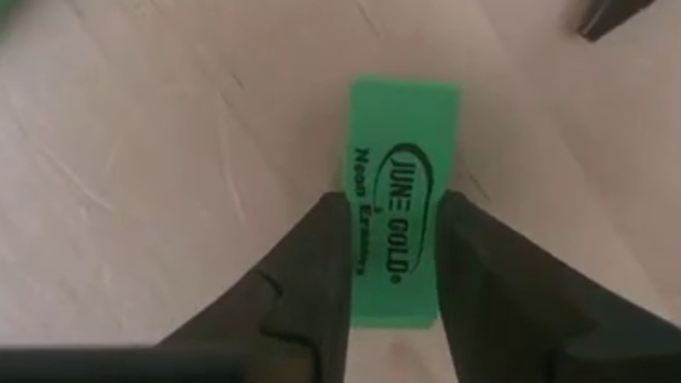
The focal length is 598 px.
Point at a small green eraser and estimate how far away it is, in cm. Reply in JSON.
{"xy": [401, 202], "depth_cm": 10.4}
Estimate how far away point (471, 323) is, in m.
0.089
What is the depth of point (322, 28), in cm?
10.4
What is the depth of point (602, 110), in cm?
10.8
